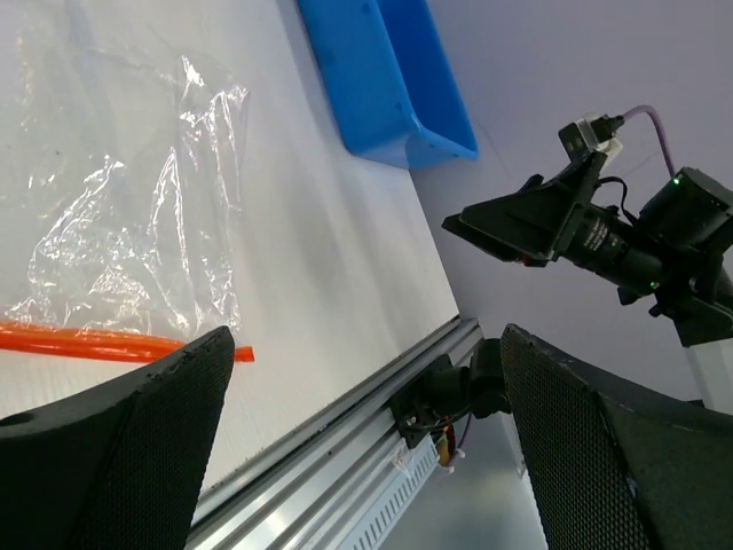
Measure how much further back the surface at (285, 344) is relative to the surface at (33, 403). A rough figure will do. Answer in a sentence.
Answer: The depth gap between the surface at (33, 403) and the farther surface at (285, 344) is 0.19 m.
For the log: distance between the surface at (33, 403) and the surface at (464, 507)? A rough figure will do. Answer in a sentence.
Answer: The surface at (33, 403) and the surface at (464, 507) are 0.57 m apart.
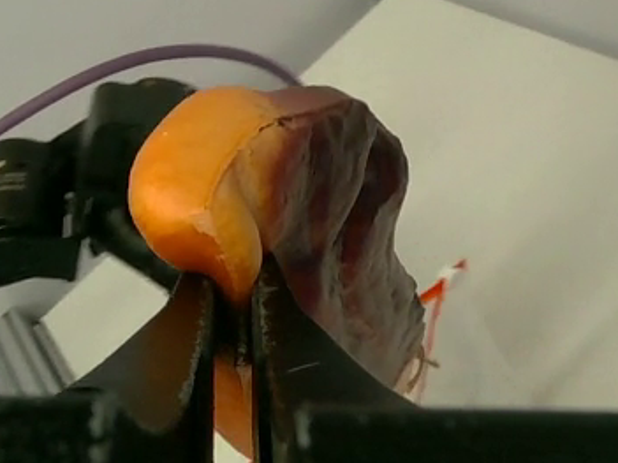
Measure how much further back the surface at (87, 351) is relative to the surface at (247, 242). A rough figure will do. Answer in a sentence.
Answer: The depth gap between the surface at (247, 242) and the farther surface at (87, 351) is 0.72 m.
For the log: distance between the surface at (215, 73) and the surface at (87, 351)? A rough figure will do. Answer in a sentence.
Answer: The surface at (215, 73) and the surface at (87, 351) are 0.41 m apart.
